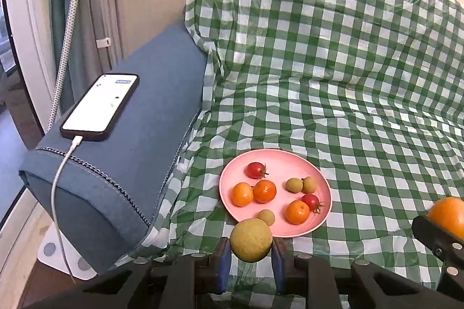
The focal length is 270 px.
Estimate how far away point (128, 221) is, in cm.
30.8
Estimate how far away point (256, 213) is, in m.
0.45
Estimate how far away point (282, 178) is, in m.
0.51
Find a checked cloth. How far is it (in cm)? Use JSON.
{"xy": [339, 62], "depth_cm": 71.1}
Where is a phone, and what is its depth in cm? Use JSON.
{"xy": [95, 114], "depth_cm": 31.8}
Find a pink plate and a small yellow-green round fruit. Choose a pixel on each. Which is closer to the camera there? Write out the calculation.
Pink plate: pixel (284, 165), depth ≈ 52.6 cm
Small yellow-green round fruit: pixel (250, 239), depth ≈ 13.4 cm
Compare the depths: 13.4 < 52.6
Closer to the camera: small yellow-green round fruit
